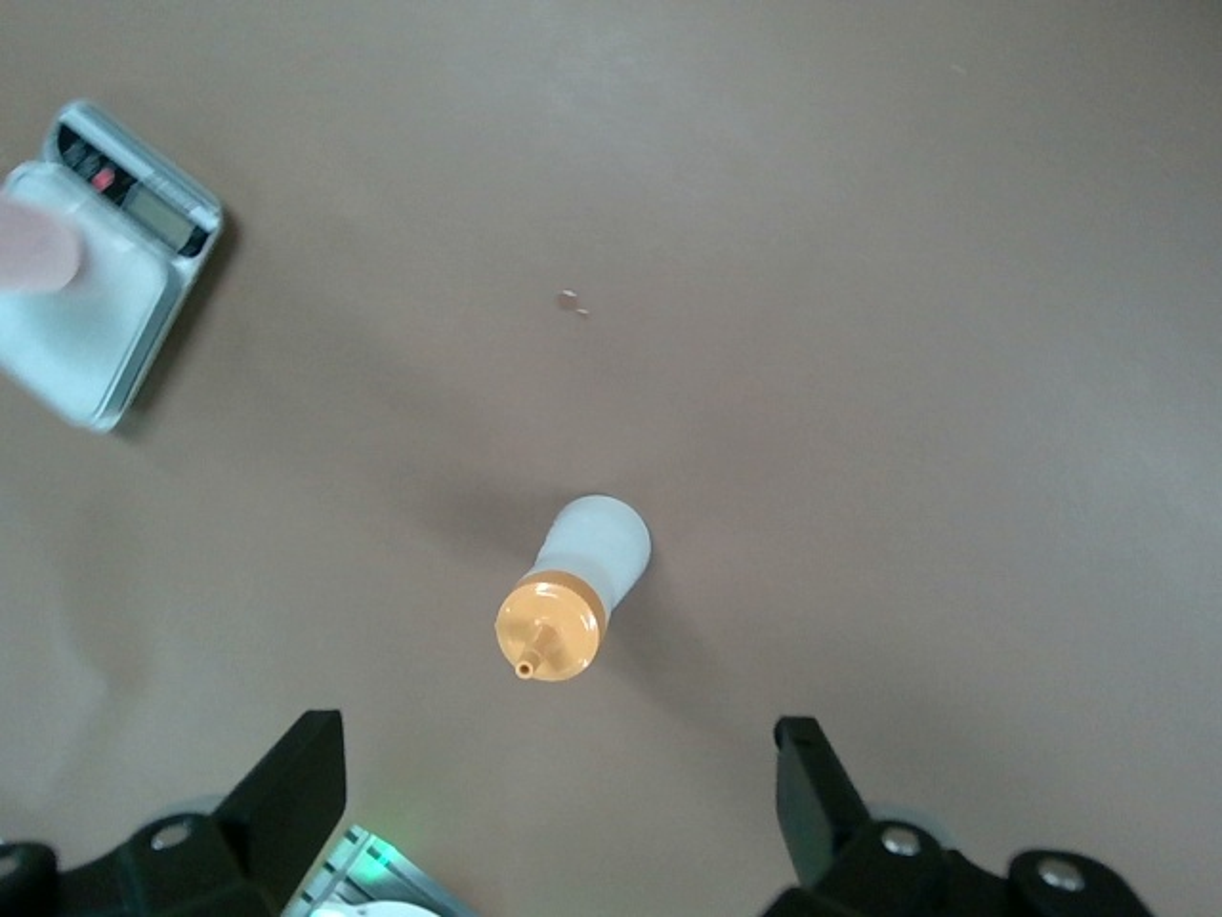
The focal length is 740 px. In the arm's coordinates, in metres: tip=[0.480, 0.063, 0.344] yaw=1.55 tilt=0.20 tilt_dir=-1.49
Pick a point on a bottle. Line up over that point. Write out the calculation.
Bottle: pixel (558, 610)
Spot straight below the gripper: (695, 480)
Gap right in the image ≈ -0.055 m
Gap up in the image ≈ -0.040 m
Image right, in the arm's axes = (cos(yaw), sin(yaw)) = (cos(1.55), sin(1.55)) = (0.021, 1.000)
Image up, in the arm's axes = (-sin(yaw), cos(yaw)) = (-1.000, 0.021)
Move = gap right × image right + gap up × image up = -0.055 × (0.021, 1.000) + (-0.040) × (-1.000, 0.021) = (0.039, -0.056) m
Goal = tip + move = (0.480, 0.063) + (0.039, -0.056) = (0.519, 0.007) m
Distance to move = √(0.039² + (-0.056)²) = 0.068 m
Lined up before moving (within 0.02 m)? 0.068 ≥ 0.02, so no
